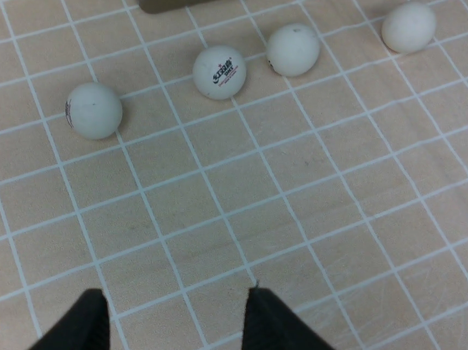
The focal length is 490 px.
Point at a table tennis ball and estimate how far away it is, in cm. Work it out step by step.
Position in the image: (92, 106)
Opposite edges: (68, 98), (119, 123)
Span in the image = sqrt((119 - 68)^2 + (123 - 98)^2) = 57 px
Actual span: about 3.9 cm
Depth = focal length * actual span / span in the image = 490 * 3.9 / 57 = 33.5 cm
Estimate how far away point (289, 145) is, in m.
0.38
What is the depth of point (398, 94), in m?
0.40
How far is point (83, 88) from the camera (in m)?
0.34
